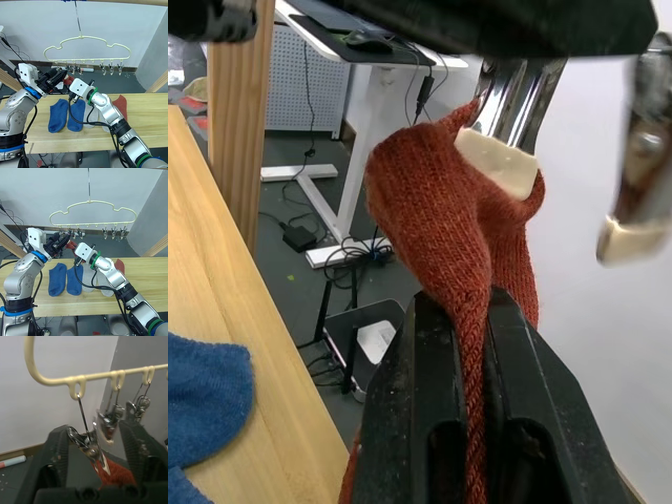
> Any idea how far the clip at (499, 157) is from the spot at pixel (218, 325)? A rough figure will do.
24 centimetres.
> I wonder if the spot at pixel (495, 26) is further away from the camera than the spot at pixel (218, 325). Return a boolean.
False
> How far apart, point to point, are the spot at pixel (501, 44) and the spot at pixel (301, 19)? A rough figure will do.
110 centimetres.
